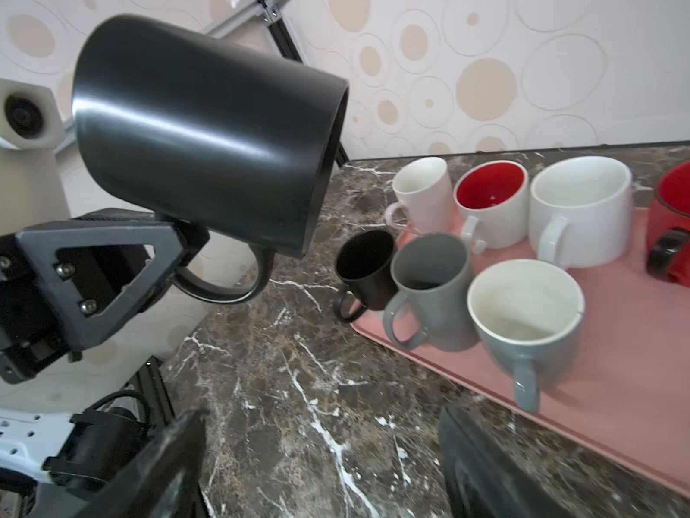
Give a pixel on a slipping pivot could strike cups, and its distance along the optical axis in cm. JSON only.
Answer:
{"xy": [201, 130], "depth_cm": 10.2}

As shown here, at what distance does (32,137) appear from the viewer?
0.485 ft

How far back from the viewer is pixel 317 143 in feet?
0.343

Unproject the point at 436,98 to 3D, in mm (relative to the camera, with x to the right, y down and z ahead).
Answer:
(186, -311, 613)

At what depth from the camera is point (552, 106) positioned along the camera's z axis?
1.658 feet

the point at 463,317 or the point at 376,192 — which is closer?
the point at 463,317

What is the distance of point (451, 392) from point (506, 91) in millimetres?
486

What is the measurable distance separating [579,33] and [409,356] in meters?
0.477

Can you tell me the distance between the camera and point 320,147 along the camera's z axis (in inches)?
4.12

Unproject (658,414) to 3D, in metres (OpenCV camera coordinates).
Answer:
(0.249, 0.116, 0.254)

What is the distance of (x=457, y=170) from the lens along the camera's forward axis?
590 mm

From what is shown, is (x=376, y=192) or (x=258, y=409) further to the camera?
(x=376, y=192)

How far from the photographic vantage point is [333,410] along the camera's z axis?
0.376 metres

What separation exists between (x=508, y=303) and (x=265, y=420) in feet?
1.134

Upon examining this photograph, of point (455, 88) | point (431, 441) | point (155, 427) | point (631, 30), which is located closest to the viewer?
point (431, 441)

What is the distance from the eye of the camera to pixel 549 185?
357 mm

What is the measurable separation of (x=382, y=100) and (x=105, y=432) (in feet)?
2.517

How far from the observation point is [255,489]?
35.3 cm
